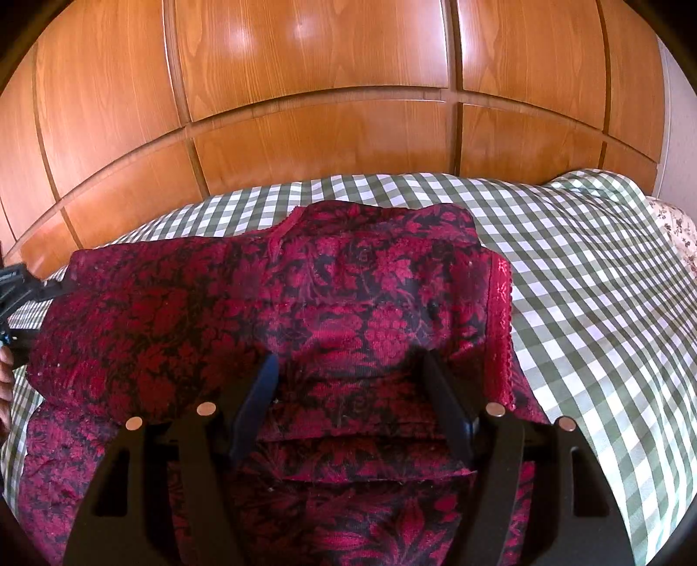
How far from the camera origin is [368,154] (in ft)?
1.244

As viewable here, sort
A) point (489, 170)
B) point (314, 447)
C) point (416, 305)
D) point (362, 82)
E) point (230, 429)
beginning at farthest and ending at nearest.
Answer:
point (489, 170) > point (362, 82) > point (416, 305) > point (314, 447) > point (230, 429)

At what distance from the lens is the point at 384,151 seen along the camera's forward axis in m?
0.377

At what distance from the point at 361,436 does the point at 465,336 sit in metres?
0.057

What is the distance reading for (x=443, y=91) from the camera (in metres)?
0.313

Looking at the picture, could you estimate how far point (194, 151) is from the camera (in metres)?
0.314

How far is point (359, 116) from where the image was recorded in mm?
339

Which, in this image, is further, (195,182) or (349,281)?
(195,182)

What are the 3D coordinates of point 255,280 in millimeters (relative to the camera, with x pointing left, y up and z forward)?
(43, 5, 120)

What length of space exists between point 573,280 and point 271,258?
0.889 feet

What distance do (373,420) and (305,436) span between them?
26 millimetres

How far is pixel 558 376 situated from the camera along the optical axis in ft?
0.413

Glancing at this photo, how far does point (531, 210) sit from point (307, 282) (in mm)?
314

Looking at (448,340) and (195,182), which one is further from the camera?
(195,182)

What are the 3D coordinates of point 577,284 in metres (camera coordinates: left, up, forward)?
(-0.226, 0.006, 0.193)

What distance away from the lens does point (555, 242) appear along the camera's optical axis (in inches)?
9.25

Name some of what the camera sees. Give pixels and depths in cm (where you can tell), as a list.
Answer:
- green-and-white checked bed cover (588, 283)
- dark red garment (349, 305): 11.1 cm
- floral pillow (675, 230)

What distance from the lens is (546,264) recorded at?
214mm
